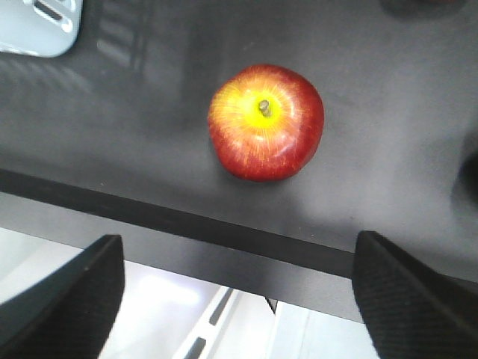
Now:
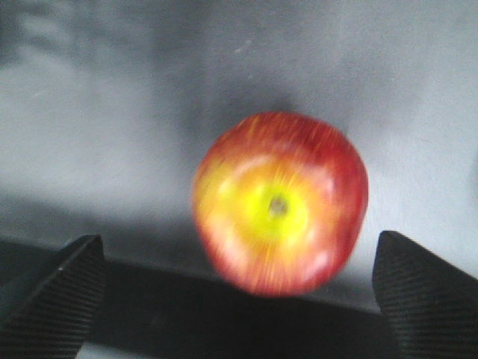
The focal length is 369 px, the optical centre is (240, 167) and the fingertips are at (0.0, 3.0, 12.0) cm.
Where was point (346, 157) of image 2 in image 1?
[307, 84]
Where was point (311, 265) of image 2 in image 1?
[283, 144]
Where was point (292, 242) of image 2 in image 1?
[271, 127]
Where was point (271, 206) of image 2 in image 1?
[259, 106]
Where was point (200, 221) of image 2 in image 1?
[213, 120]
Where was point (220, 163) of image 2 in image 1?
[230, 84]
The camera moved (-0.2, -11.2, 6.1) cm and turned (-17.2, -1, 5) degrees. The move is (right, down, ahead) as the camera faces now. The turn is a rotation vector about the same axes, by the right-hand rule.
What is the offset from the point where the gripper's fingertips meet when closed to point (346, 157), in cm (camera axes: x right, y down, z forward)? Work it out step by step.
In image 1: (307, 84)
Lens distortion: small
Without the rotation = (307, 84) rotated by (17.2, 1, -5) degrees = (309, -52)
Disparity in y = -52 - 157 = -209 px
Pixels from centre = -52 - 167 = -219 px
Depth = (focal length × move down - pixels from centre × move ahead) / disparity = (369 × (-11.2) - (-219) × 6.1) / (-209) = (-4132.8 - (-1335.9)) / (-209) = -2796.9 / (-209) = 13.4 cm
Right of the camera = (x - centre x) × depth / focal length = (346 - 240) × 13.4 / 369 = 3.8 cm
Down from the camera = (y - centre y) × depth / focal length = (157 - 167) × 13.4 / 369 = -0.4 cm
From the fingertips = (right, down, depth) - fingertips = (3.8, -0.4, 13.4) - (0.0, 3.0, 12.0) = (3.8, -3.4, 1.4) cm
Would the fingertips close on that exact spot? no
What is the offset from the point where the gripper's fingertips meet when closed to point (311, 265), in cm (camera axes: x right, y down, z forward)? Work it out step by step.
In image 1: (283, 144)
Lens distortion: small
Without the rotation = (283, 144) rotated by (17.2, 1, -5) degrees = (285, 23)
Disparity in y = 23 - 265 = -242 px
Pixels from centre = 23 - 167 = -144 px
Depth = (focal length × move down - pixels from centre × move ahead) / disparity = (369 × (-11.2) - (-144) × 6.1) / (-242) = (-4132.8 - (-878.4)) / (-242) = -3254.4 / (-242) = 13.4 cm
Right of the camera = (x - centre x) × depth / focal length = (311 - 240) × 13.4 / 369 = 2.6 cm
Down from the camera = (y - centre y) × depth / focal length = (265 - 167) × 13.4 / 369 = 3.6 cm
From the fingertips = (right, down, depth) - fingertips = (2.6, 3.6, 13.4) - (0.0, 3.0, 12.0) = (2.6, 0.6, 1.4) cm
Would the fingertips close on that exact spot? maybe
